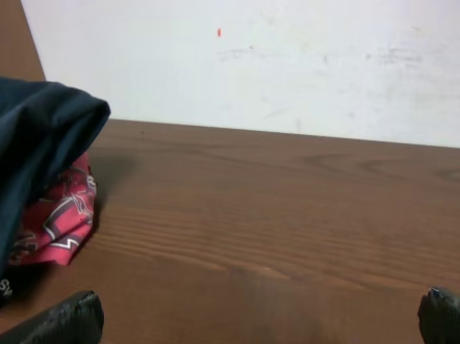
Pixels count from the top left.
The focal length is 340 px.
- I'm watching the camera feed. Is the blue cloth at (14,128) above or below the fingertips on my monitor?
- The blue cloth at (14,128) appears above the fingertips in the picture.
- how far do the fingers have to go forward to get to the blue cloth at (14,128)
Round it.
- About 8 inches along the axis.
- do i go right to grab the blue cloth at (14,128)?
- No.
